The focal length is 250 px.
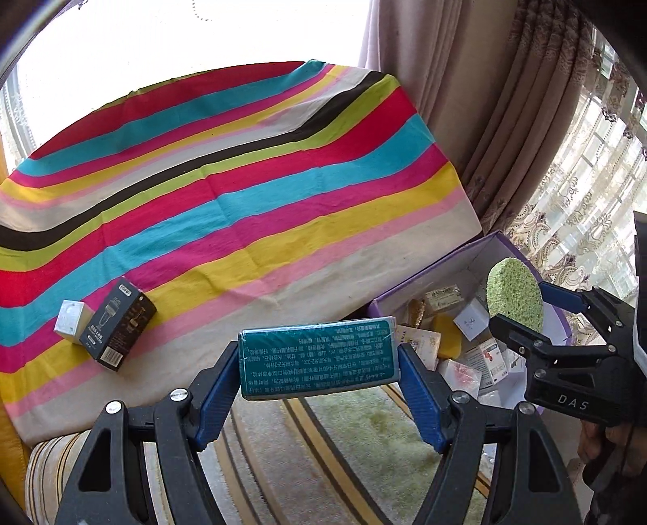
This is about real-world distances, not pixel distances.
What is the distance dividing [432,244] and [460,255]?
0.061 m

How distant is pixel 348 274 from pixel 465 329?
195mm

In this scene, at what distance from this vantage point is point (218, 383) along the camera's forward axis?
0.269ft

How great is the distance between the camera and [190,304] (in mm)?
228

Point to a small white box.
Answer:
(72, 321)

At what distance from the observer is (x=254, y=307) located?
0.235 metres

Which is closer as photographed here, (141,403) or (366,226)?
(141,403)

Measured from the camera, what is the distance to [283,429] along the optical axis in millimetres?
125

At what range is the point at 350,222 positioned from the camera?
0.314m

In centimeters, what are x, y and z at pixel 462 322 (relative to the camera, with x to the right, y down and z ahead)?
(20.3, 6.1, 30.7)

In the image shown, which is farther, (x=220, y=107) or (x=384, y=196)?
(x=220, y=107)

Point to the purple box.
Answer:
(429, 279)

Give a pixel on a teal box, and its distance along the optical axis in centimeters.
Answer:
(318, 356), 10.0 centimeters

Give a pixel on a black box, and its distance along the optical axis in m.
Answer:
(120,322), 0.170 m

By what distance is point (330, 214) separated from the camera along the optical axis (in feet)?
1.044

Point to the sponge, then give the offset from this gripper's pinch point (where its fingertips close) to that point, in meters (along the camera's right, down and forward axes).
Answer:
[513,296], offset (0.152, -0.022, 0.021)

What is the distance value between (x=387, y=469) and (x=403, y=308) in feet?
0.910

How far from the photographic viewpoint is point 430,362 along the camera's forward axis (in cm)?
28.2

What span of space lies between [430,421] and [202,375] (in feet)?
0.283

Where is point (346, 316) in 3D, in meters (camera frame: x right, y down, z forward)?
(0.028, 0.037, 0.247)

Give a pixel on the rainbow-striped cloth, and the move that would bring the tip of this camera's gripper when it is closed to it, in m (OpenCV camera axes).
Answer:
[242, 194], offset (-0.107, -0.155, 0.196)

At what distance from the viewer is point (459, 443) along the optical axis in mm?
51
